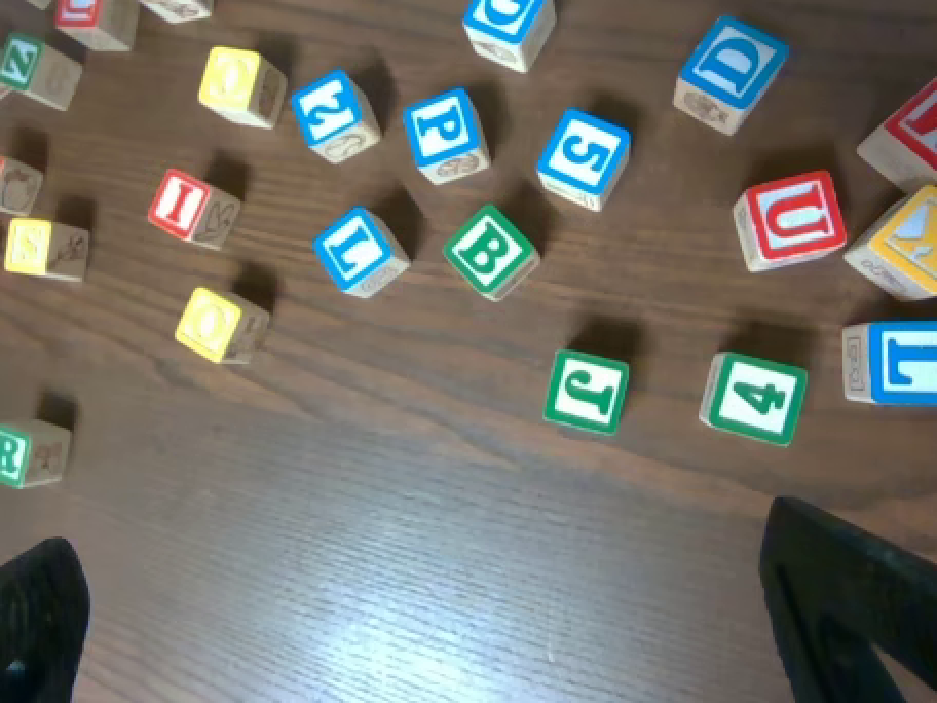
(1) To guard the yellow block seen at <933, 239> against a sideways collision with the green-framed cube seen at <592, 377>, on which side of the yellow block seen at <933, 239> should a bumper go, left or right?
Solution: Left
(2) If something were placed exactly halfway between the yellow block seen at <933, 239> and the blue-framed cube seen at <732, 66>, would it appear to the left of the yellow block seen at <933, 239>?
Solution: Yes
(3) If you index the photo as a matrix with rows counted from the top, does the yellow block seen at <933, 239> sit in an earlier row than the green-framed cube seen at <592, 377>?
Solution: Yes
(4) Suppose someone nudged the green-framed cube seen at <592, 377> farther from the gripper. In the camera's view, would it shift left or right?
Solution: Right
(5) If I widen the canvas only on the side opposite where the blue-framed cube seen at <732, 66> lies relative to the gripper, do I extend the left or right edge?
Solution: Left
